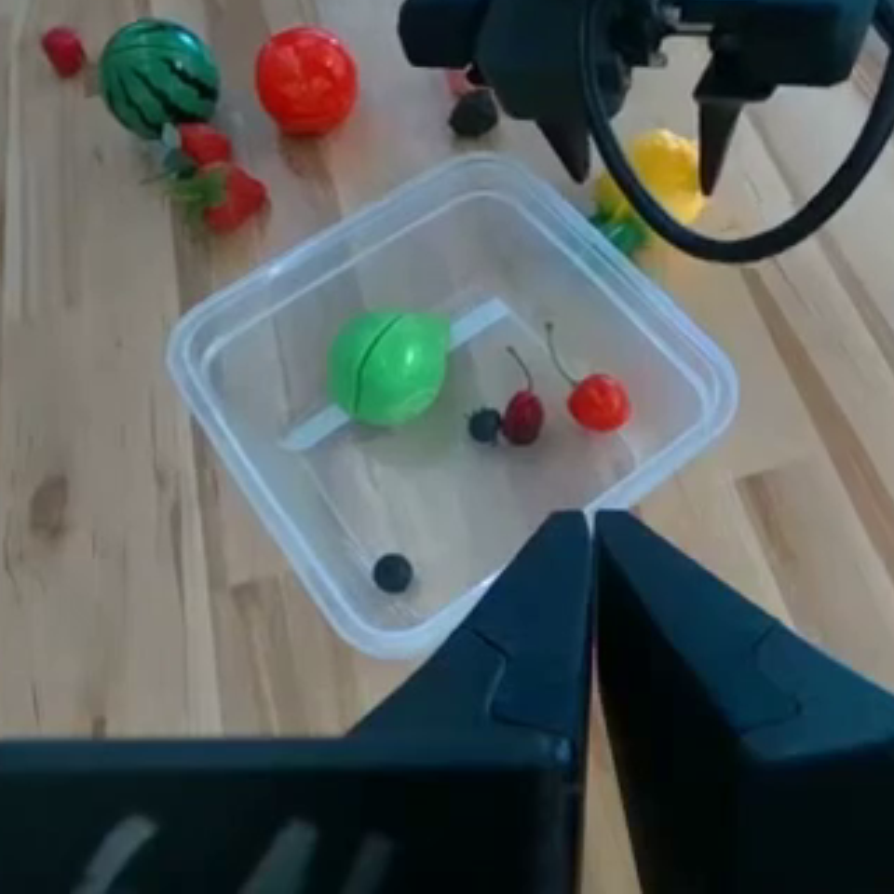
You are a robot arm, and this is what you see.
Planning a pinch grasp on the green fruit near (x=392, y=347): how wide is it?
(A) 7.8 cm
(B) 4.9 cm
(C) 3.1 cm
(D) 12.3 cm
B

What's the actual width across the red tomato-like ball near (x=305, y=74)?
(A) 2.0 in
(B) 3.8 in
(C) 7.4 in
A

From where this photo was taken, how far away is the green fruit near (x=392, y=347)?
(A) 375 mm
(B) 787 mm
A

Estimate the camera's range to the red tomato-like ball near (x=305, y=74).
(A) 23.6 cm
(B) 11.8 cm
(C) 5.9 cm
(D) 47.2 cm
D

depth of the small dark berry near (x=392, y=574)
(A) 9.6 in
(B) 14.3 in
B

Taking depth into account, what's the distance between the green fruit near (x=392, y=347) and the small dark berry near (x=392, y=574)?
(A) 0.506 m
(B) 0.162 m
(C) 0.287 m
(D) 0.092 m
D

